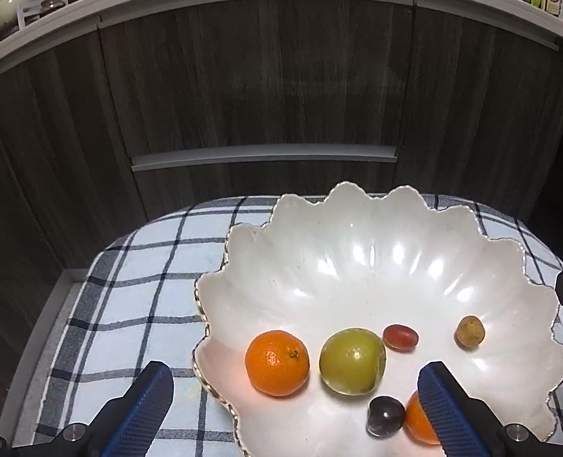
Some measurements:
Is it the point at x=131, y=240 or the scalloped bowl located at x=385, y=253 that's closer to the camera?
The scalloped bowl located at x=385, y=253, it seems.
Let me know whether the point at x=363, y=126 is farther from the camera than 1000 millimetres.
no
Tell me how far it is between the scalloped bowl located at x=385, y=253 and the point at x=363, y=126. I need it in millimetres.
They're about 403 millimetres apart.
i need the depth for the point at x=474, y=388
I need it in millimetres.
Roughly 205 millimetres.
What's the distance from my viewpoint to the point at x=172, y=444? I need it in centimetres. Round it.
Around 19 centimetres.
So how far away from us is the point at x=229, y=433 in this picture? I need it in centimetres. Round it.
About 20 centimetres.
